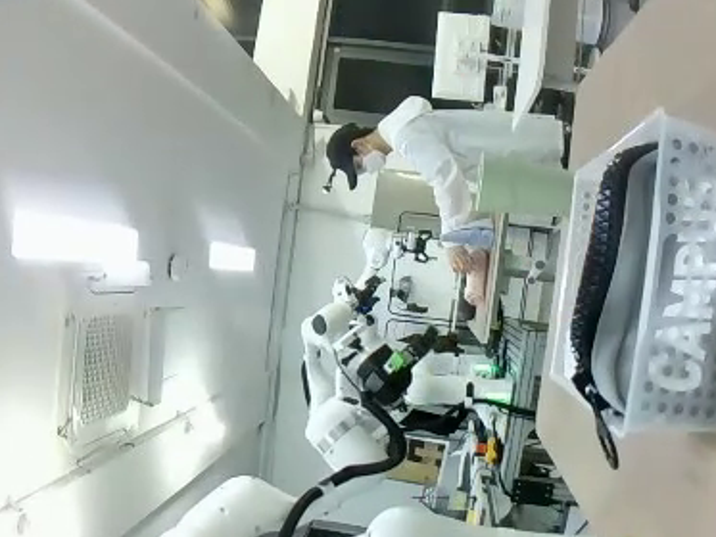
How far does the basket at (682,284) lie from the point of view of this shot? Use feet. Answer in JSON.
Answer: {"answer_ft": 1.4}
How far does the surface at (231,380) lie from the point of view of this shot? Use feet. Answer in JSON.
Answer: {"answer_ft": 16.3}
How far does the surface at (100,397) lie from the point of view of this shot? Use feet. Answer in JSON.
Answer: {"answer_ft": 10.3}
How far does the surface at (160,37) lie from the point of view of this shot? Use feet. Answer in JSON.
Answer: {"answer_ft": 11.2}
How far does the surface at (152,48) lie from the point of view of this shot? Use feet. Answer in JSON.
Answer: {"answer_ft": 11.1}
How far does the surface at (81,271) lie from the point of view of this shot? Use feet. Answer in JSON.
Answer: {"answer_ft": 9.6}
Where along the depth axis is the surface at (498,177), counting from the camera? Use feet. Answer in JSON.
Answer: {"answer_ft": 3.1}
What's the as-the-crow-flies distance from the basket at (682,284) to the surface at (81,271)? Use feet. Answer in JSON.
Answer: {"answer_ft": 9.5}
